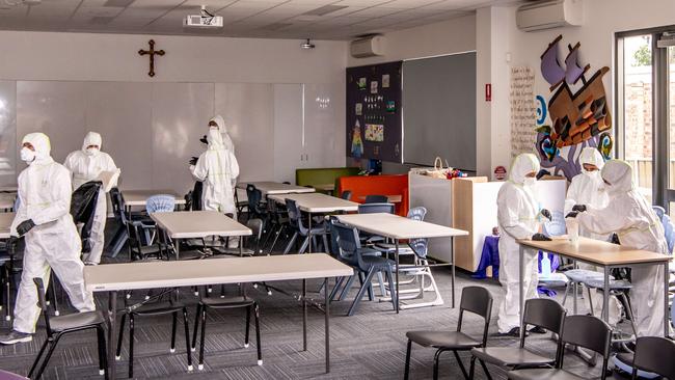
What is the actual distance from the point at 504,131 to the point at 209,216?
12.7ft

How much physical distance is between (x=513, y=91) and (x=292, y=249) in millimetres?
3364

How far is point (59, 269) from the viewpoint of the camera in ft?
22.6

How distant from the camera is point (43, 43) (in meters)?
13.5

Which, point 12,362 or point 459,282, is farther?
point 459,282

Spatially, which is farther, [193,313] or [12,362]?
[193,313]

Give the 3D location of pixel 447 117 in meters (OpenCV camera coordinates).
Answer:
(1.47, -0.97, 11.77)

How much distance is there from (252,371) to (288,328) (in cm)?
119

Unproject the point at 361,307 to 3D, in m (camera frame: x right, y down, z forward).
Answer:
(0.22, 1.06, 7.88)

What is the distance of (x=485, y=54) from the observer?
1041cm

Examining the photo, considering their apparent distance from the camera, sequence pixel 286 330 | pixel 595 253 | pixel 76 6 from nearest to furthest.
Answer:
pixel 595 253 → pixel 286 330 → pixel 76 6

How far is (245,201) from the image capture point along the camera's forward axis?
1365 cm

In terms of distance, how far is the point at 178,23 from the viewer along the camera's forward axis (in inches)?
487

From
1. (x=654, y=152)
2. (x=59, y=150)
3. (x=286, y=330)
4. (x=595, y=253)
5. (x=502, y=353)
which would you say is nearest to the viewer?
(x=502, y=353)

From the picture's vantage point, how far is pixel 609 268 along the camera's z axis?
5691 millimetres

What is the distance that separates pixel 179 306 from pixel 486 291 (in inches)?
82.1

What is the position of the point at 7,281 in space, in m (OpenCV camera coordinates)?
(-2.85, 0.79, 7.59)

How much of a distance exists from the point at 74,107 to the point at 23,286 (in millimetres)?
7764

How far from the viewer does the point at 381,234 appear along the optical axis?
7520mm

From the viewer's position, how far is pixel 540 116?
993 cm

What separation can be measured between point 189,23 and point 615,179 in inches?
217

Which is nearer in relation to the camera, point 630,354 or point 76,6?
point 630,354

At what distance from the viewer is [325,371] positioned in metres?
5.96
